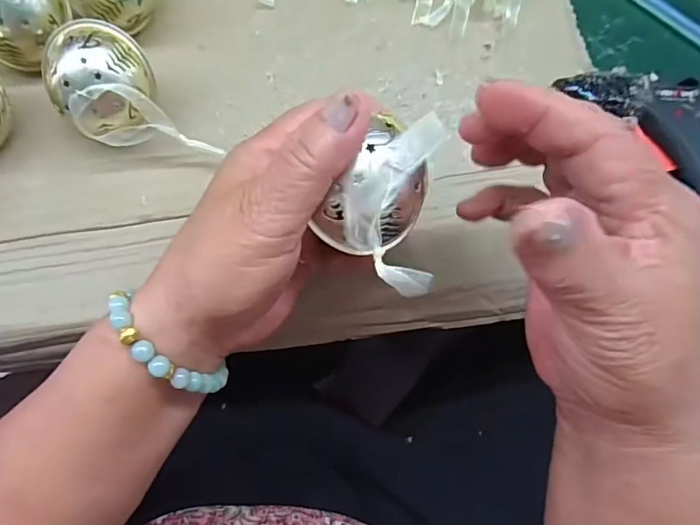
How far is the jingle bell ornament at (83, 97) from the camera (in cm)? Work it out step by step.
Edges: (98, 20), (98, 142)
Physical size ≈ 7.0 cm
Size in pixels = 142 - 20 = 122 px
Focal length ≈ 480 px
Distance from the camera = focal length * physical size / size in pixels = 480 * 7.0 / 122 = 27.5 cm
